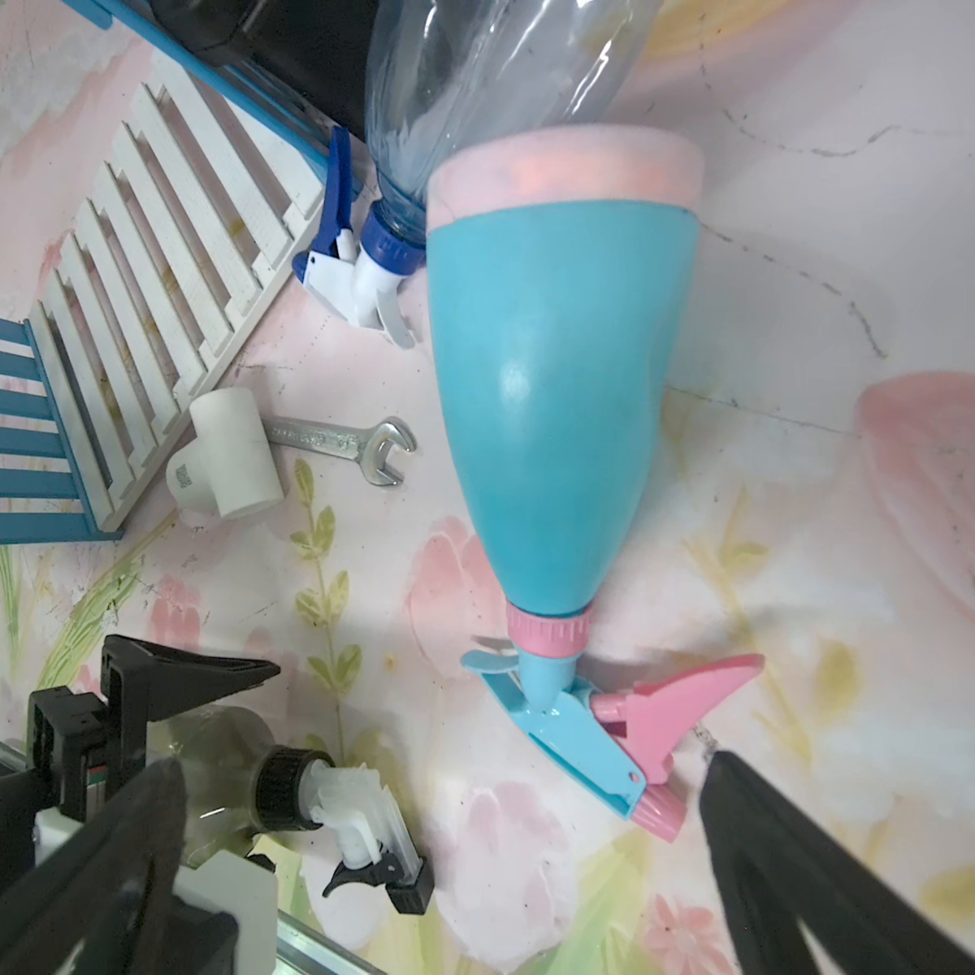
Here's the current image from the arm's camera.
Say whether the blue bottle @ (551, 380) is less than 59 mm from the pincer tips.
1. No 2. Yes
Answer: 1.
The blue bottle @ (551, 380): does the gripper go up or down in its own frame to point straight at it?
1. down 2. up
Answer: 2.
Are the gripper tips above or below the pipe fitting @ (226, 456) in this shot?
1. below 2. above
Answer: 1.
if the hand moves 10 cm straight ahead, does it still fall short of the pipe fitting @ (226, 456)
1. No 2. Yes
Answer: 2.
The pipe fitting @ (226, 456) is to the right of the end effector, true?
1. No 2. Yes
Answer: 1.
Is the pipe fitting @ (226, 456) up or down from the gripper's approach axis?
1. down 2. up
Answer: 1.
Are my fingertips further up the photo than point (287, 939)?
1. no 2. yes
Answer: 2.
